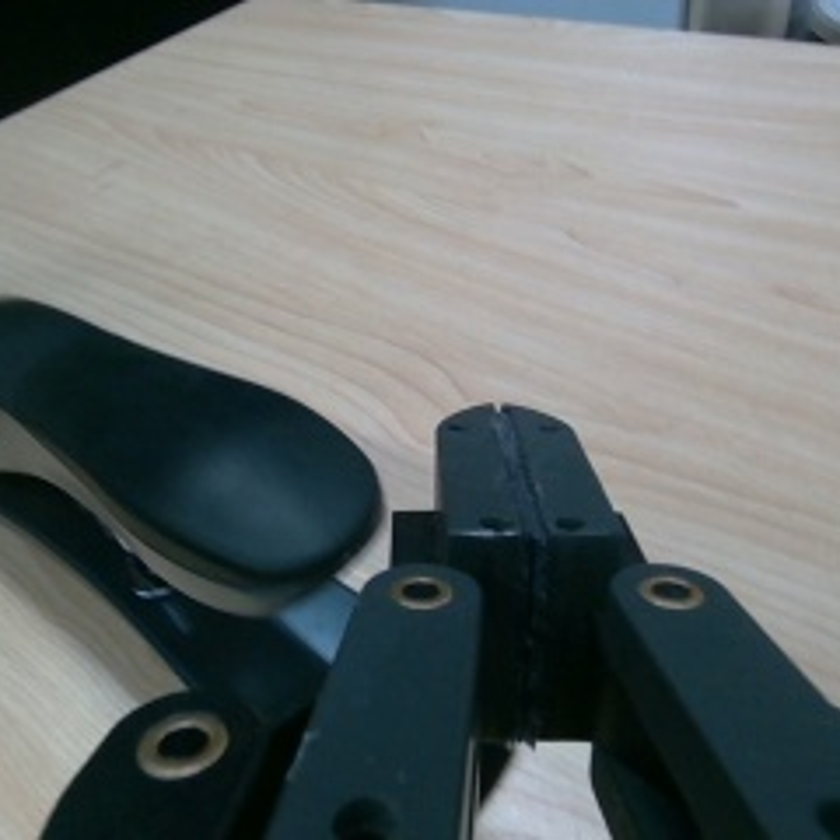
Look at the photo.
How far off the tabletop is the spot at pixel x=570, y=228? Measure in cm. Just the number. 0.0
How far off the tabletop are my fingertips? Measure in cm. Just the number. 9.9
